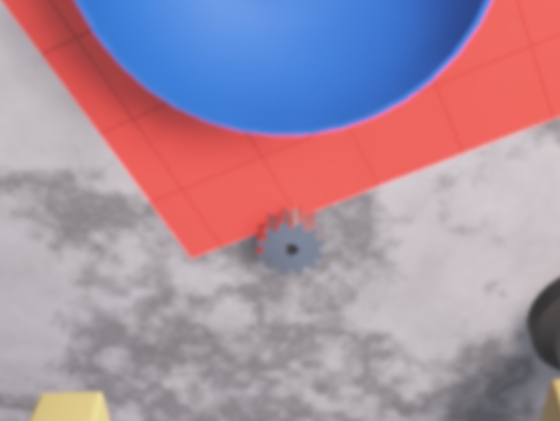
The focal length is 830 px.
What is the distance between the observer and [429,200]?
507mm

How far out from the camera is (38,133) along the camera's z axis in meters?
0.481

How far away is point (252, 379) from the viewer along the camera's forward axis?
1.988 feet

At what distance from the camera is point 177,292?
554 millimetres
